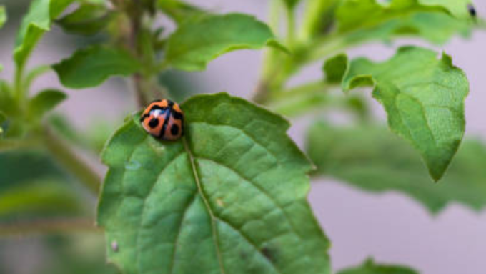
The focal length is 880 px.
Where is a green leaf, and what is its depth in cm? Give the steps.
Position in the image: (418, 101)
Edge pixels: (362, 58), (458, 147)
Size in the image = sqrt((458 - 362)^2 + (147 - 58)^2) = 131 px
Actual size ≈ 1.4 cm
Distance from the camera = focal length * actual size / size in the image = 880 * 1.4 / 131 = 9.4 cm
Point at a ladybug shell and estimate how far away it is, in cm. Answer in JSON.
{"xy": [163, 120], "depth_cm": 9.9}
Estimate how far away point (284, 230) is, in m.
0.096
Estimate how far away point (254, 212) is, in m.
0.097
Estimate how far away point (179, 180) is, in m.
0.099
